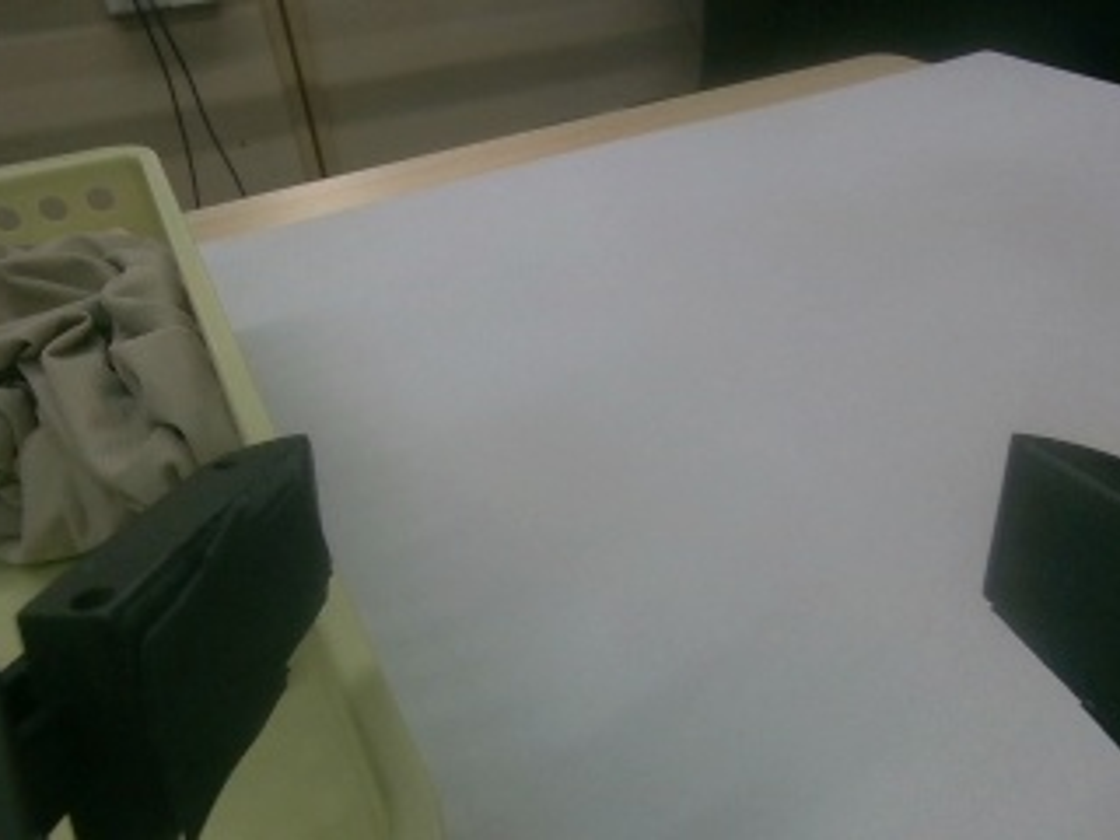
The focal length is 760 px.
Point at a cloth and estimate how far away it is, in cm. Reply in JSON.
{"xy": [12, 383], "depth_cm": 21.2}
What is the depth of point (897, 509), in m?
0.24
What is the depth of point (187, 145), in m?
1.31
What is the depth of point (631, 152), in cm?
47.0
